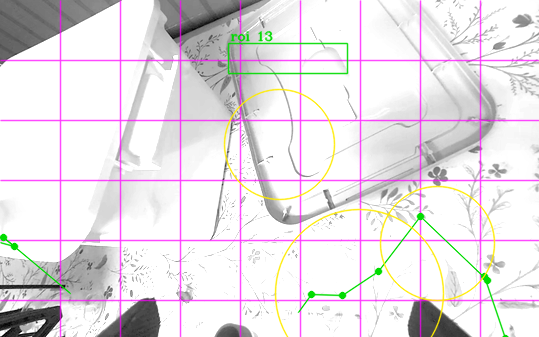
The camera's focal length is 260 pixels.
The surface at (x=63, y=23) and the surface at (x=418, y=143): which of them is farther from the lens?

surface at (x=63, y=23)

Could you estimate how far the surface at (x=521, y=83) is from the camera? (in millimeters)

230

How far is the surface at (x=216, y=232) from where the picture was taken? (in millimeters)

338

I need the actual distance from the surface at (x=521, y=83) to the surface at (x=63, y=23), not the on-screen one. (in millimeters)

774

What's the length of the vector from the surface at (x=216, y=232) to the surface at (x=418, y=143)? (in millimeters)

254

